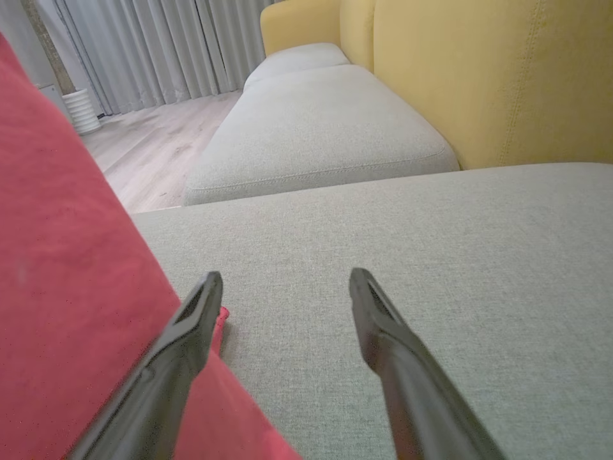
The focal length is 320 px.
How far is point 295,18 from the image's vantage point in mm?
2575

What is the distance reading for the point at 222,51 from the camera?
3.355 meters

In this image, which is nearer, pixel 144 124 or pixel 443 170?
pixel 443 170

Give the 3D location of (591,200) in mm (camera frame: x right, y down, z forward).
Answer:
(292, -29, 339)

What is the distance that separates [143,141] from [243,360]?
2.570 metres

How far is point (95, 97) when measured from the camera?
351.3 centimetres

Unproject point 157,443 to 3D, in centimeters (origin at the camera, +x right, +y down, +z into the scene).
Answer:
(-2.9, 4.1, 5.5)

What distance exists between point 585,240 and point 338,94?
794 mm

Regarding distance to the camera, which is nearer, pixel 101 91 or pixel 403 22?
pixel 403 22

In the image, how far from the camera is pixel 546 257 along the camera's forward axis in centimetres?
27.3

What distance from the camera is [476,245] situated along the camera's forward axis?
0.295 meters

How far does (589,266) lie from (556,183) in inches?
6.36

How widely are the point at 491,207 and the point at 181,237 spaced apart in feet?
1.148

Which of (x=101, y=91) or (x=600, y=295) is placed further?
(x=101, y=91)

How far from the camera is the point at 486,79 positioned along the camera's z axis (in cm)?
55.4

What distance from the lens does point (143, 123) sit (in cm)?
293.2

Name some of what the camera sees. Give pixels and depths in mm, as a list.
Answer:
- curtains (173, 44): 3291 mm

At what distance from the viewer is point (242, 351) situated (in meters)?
0.227
